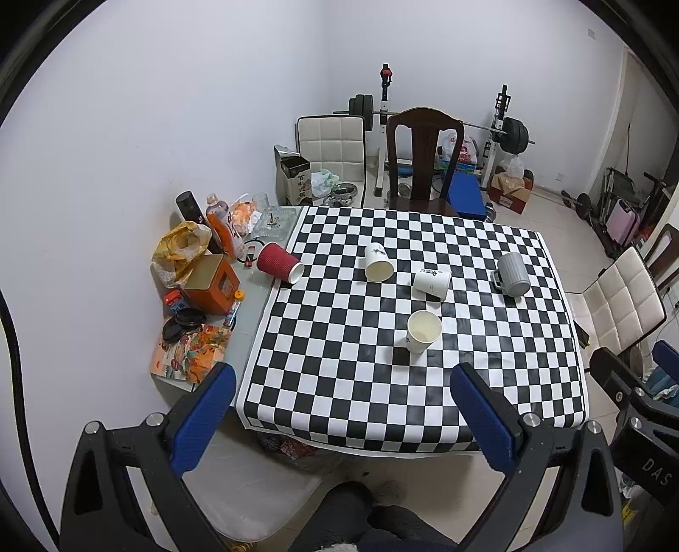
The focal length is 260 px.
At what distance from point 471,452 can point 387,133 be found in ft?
4.16

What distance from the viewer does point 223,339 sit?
1.772 ft

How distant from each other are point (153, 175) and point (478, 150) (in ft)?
7.97

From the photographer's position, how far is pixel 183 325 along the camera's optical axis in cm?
53.8

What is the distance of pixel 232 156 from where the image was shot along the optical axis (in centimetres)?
78.3

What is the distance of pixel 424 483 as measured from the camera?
771mm

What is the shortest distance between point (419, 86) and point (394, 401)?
2284 mm

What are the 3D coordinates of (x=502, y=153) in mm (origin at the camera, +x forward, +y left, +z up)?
(1684, -1359, 1130)

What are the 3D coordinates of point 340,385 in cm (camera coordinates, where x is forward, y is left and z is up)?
(49.6, 0.3, -19.7)

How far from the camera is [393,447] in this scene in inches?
17.34

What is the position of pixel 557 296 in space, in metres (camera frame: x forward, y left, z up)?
(0.576, -0.640, -0.028)

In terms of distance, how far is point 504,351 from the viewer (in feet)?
1.66

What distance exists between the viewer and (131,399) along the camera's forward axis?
0.44 metres

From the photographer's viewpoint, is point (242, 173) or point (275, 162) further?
point (275, 162)

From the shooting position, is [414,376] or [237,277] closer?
[414,376]

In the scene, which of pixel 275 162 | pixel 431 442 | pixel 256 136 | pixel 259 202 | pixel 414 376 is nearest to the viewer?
pixel 431 442

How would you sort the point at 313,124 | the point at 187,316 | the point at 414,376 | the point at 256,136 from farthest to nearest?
the point at 313,124, the point at 256,136, the point at 187,316, the point at 414,376

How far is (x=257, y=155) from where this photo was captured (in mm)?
948

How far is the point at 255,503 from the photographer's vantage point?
0.52m

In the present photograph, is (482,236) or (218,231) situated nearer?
(218,231)

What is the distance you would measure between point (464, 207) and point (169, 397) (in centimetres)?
184.5

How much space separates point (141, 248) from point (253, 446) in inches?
24.55

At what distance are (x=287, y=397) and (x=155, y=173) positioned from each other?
610 millimetres
